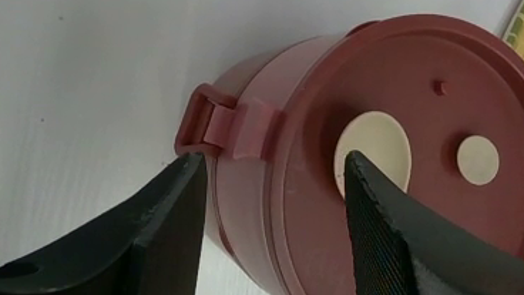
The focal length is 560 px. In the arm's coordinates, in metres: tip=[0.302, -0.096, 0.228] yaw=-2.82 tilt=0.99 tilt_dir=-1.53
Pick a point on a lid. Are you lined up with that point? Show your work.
Lid: at (474, 113)
Where the gripper would land, going straight down: (142, 145)
Error right in the picture ≈ 0.118 m
Error up in the picture ≈ 0.016 m
Picture right, in the arm's axes = (cos(yaw), sin(yaw)) = (cos(-2.82), sin(-2.82)) = (-0.949, -0.316)
Picture up, in the arm's axes = (-sin(yaw), cos(yaw)) = (0.316, -0.949)
Move = error right * picture right + error up * picture up = 0.118 * (-0.949, -0.316) + 0.016 * (0.316, -0.949) = (-0.107, -0.052) m
Target = tip + move = (0.302, -0.096) + (-0.107, -0.052) = (0.195, -0.148) m
Distance to move = sqrt((-0.107)^2 + (-0.052)^2) = 0.119 m
Lined up (within 0.02 m)? 0.119 >= 0.02, so no
